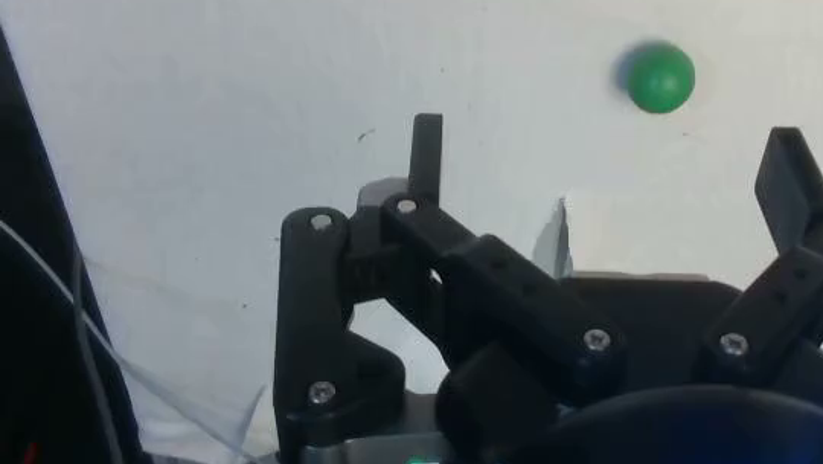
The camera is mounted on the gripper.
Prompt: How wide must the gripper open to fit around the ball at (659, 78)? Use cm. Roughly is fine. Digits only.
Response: 4

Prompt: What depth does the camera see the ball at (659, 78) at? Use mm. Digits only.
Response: 576

